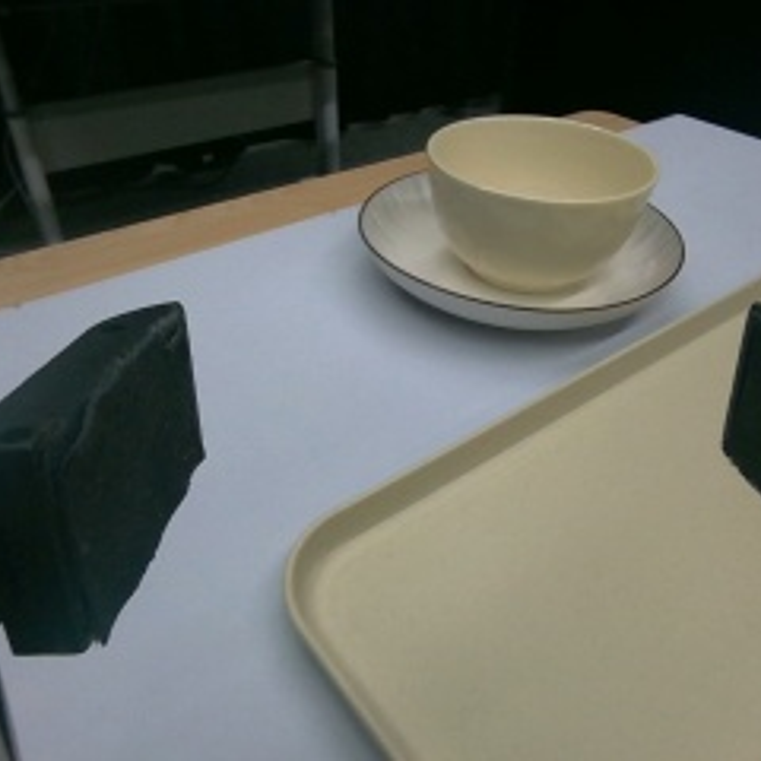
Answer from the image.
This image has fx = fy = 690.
Please tell me whether the cream bowl seen at (559, 214) or the beige tray seen at (559, 604) is farther from the camera.
Answer: the cream bowl
Please work out how wide the cream bowl seen at (559, 214) is. Use inches.
Answer: about 4.0 in
